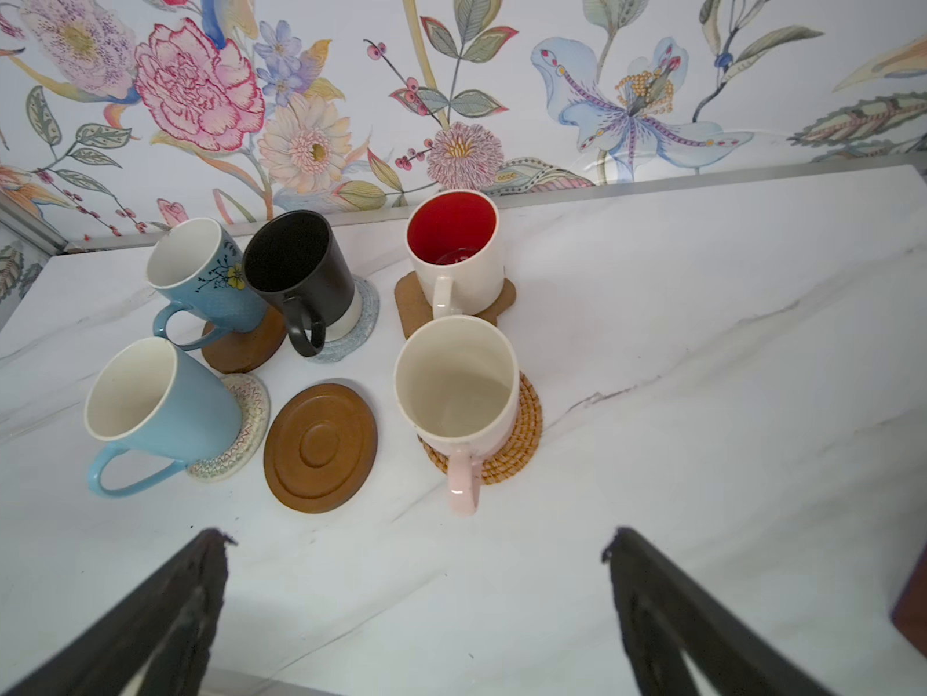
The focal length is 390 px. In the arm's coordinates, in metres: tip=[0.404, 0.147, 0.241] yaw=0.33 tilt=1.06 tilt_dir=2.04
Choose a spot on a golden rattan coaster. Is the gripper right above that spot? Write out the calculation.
Golden rattan coaster: pixel (510, 460)
Where the gripper would land: (493, 590)
Offset right in the picture ≈ 0.023 m
Offset up in the picture ≈ 0.084 m
Picture right, in the arm's axes = (cos(yaw), sin(yaw)) = (cos(0.33), sin(0.33)) = (0.946, 0.324)
Picture up, in the arm's axes = (-sin(yaw), cos(yaw)) = (-0.324, 0.946)
Move = offset right · picture right + offset up · picture up = 0.023 · (0.946, 0.324) + 0.084 · (-0.324, 0.946) = (-0.005, 0.087) m
Target = tip + move = (0.404, 0.147) + (-0.005, 0.087) = (0.399, 0.234) m
Distance to move = √((-0.005)² + 0.087²) = 0.087 m
Lined up (within 0.02 m)? 0.087 ≥ 0.02, so no
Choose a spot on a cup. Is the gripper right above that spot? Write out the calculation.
Cup: pixel (159, 407)
Where the gripper would land: (493, 590)
Offset right in the picture ≈ -0.231 m
Offset up in the picture ≈ 0.108 m
Picture right, in the arm's axes = (cos(yaw), sin(yaw)) = (cos(0.33), sin(0.33)) = (0.946, 0.324)
Picture up, in the arm's axes = (-sin(yaw), cos(yaw)) = (-0.324, 0.946)
Move = offset right · picture right + offset up · picture up = -0.231 · (0.946, 0.324) + 0.108 · (-0.324, 0.946) = (-0.254, 0.027) m
Target = tip + move = (0.404, 0.147) + (-0.254, 0.027) = (0.150, 0.174) m
Distance to move = √((-0.254)² + 0.027²) = 0.255 m
Lined up (within 0.02 m)? 0.255 ≥ 0.02, so no
